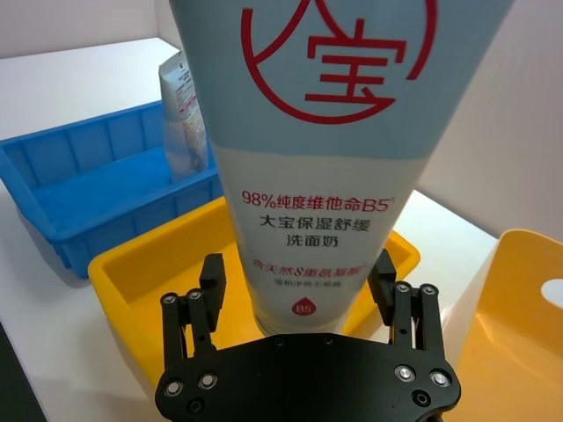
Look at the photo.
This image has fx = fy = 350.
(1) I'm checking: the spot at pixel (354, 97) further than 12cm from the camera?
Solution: Nope
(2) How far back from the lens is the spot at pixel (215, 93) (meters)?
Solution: 0.076m
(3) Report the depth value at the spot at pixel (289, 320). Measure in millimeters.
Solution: 145mm
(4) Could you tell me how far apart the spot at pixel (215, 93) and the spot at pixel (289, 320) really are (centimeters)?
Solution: 10.1cm
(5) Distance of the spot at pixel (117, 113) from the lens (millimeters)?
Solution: 435mm
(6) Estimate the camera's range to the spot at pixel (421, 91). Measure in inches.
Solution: 2.8in
